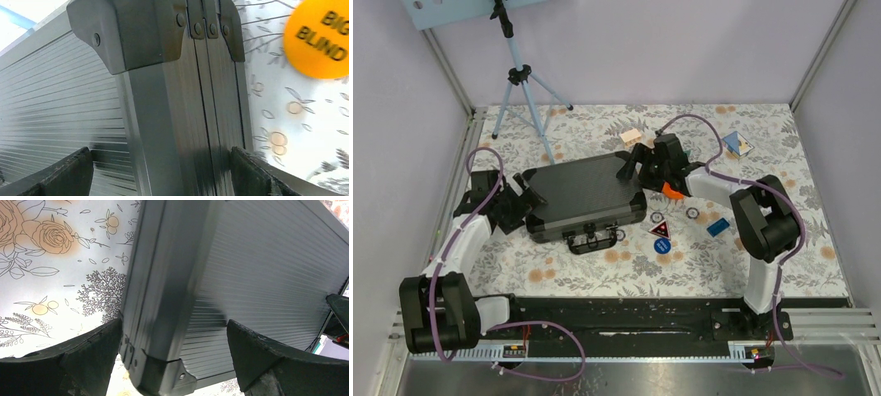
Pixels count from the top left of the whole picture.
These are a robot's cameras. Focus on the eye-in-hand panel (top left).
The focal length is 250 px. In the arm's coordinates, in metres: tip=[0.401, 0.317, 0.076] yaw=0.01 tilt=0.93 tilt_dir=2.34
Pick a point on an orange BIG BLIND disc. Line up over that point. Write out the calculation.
Orange BIG BLIND disc: at (336, 31)
Going straight down, the gripper lands at: (160, 153)
Offset right in the image ≈ 0.068 m
Offset up in the image ≈ 0.068 m
Image right, in the arm's axes = (cos(yaw), sin(yaw)) = (cos(0.01), sin(0.01)) = (1.000, 0.010)
Image up, in the arm's axes = (-sin(yaw), cos(yaw)) = (-0.010, 1.000)
Move = offset right × image right + offset up × image up = 0.068 × (1.000, 0.010) + 0.068 × (-0.010, 1.000) = (0.067, 0.069) m
New position = tip + move = (0.401, 0.317) + (0.067, 0.069) = (0.468, 0.386) m
Length of the move = √(0.067² + 0.069²) = 0.096 m
Lined up to begin with (within 0.02 m)? 0.096 ≥ 0.02, so no
